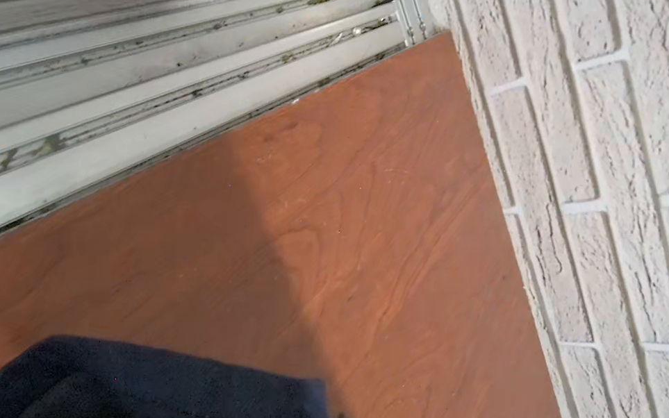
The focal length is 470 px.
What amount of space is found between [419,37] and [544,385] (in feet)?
1.45

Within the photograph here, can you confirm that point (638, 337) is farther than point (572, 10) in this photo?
Yes

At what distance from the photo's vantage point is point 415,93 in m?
0.46

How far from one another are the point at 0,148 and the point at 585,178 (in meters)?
0.53

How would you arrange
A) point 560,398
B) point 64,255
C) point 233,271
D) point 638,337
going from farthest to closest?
point 560,398 → point 638,337 → point 233,271 → point 64,255

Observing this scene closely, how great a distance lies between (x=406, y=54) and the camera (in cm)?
45.5

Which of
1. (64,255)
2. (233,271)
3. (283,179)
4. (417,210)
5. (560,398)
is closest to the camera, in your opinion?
(64,255)

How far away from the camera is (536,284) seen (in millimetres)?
608

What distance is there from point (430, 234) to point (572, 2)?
259mm

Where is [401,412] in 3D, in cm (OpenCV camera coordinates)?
(5.5, 15.5, 39.8)

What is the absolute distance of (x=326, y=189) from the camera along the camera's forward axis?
0.35 m

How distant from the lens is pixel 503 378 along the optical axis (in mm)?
543

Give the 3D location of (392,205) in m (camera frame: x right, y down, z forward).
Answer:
(0.050, -0.003, 0.414)

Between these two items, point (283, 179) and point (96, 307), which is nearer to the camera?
point (96, 307)

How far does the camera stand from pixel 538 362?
0.62 metres

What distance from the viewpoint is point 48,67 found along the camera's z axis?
248 mm

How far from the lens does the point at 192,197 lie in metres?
0.27

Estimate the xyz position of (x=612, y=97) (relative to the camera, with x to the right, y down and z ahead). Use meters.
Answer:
(0.281, -0.107, 0.474)

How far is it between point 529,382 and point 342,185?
39.0 cm

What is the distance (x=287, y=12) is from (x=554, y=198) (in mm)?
366

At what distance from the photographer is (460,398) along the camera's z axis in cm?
46.9

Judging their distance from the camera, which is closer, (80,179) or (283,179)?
(80,179)

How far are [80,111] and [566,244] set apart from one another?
528mm
